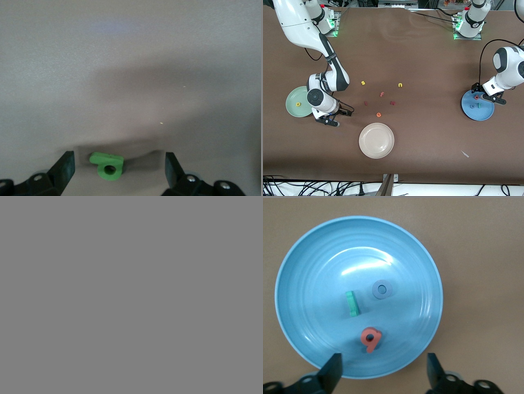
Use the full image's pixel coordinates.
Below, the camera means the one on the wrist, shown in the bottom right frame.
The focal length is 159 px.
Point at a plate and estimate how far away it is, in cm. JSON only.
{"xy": [316, 259], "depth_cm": 18.9}
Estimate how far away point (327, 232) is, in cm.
17.9
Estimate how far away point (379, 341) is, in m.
0.214
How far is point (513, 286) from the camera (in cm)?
23.3
